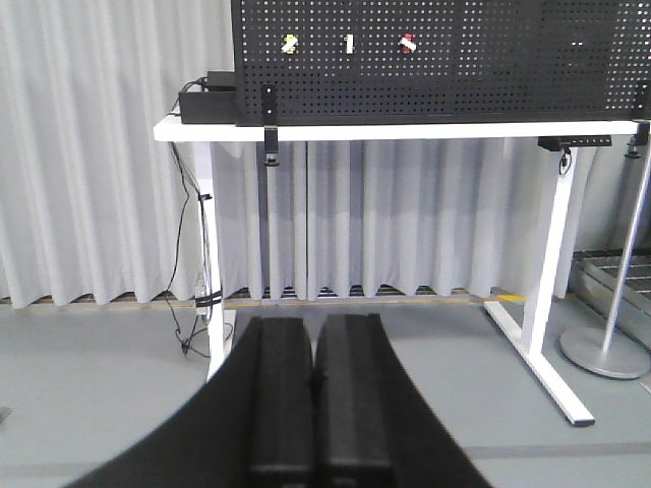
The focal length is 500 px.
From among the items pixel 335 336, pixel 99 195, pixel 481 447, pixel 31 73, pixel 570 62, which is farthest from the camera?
pixel 99 195

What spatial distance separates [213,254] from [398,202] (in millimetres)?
811

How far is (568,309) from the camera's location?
201.8 cm

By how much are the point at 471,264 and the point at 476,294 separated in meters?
0.128

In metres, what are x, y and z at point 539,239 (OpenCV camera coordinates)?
(0.708, 0.055, 1.584)

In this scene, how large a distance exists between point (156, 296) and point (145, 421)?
2.287 ft

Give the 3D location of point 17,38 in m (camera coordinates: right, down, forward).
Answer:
(-0.973, -0.605, 1.658)

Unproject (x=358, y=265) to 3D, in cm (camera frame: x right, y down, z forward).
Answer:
(18.3, 18.1, 205.7)

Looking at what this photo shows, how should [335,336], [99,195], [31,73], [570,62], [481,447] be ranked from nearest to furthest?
[335,336] < [570,62] < [481,447] < [31,73] < [99,195]

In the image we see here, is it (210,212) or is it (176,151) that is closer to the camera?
(210,212)

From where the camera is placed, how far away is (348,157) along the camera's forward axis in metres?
1.849

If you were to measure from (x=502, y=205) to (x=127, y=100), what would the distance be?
145.4 centimetres

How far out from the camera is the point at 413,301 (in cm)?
207.1

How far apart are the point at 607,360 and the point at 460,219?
2.270ft

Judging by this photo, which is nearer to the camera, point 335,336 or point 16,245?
point 335,336

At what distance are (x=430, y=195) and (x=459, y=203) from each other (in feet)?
0.389

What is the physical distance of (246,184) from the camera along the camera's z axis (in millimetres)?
1868

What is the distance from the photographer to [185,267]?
6.554 ft

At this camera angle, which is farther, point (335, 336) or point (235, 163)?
point (235, 163)

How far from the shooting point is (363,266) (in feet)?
6.667

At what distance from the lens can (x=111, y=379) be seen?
159.1cm

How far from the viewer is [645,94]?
1.178m

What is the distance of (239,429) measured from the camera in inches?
3.05
